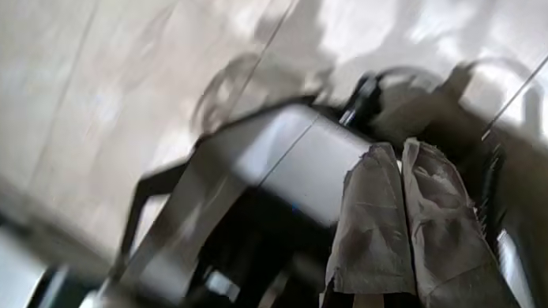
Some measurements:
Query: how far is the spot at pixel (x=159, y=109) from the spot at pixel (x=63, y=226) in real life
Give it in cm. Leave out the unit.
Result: 39
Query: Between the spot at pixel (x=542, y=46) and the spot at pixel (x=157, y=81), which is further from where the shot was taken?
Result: spot at pixel (x=157, y=81)
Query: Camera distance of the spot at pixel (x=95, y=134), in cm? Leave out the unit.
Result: 103
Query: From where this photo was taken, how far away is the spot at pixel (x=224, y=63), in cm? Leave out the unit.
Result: 84
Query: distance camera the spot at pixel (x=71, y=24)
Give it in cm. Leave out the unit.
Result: 103
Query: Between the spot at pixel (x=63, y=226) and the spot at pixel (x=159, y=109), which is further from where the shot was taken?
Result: spot at pixel (x=63, y=226)
